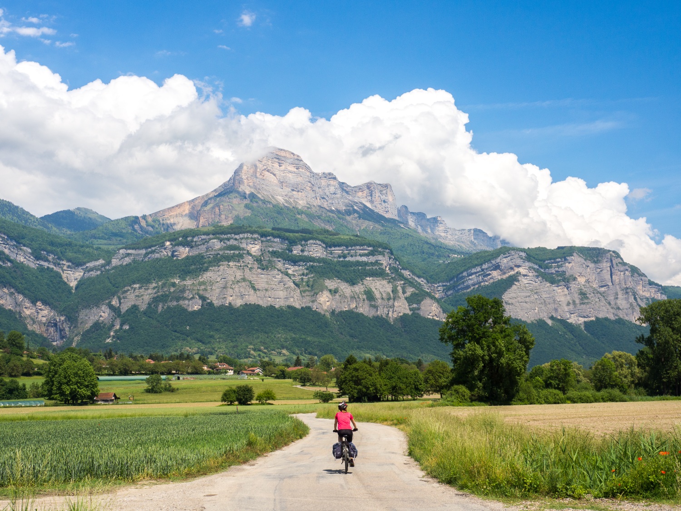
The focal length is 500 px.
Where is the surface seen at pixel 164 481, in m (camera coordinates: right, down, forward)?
(-6.06, 7.79, 17.06)

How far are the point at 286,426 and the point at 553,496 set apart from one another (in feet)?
75.0

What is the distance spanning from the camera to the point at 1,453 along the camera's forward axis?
19.3 metres

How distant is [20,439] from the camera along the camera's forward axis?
89.6ft

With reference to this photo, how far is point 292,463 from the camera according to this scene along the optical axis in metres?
20.9

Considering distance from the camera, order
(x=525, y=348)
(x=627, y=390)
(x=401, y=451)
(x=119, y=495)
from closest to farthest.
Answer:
(x=119, y=495) → (x=401, y=451) → (x=525, y=348) → (x=627, y=390)

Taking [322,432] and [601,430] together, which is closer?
[601,430]

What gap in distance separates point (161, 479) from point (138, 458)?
5.34 feet

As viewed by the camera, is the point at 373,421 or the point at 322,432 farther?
the point at 373,421

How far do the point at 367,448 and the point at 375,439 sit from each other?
521cm

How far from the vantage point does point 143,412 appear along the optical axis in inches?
2756

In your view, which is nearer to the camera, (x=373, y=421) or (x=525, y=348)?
(x=373, y=421)

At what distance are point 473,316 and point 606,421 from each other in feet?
87.7

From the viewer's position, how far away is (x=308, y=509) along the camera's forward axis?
1193 cm

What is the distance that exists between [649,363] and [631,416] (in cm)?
4122

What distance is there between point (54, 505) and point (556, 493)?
12.9 metres

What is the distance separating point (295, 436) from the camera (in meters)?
34.2

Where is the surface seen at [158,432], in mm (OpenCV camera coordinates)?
(-11164, 10817, 30328)

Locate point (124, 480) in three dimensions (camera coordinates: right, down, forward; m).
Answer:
(-7.50, 7.81, 17.20)

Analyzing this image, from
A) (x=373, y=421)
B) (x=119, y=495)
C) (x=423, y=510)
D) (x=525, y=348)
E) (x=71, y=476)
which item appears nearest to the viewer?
(x=423, y=510)

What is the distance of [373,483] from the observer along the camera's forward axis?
15.8 metres

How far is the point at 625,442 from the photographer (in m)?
14.5

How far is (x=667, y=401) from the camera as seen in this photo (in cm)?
5828
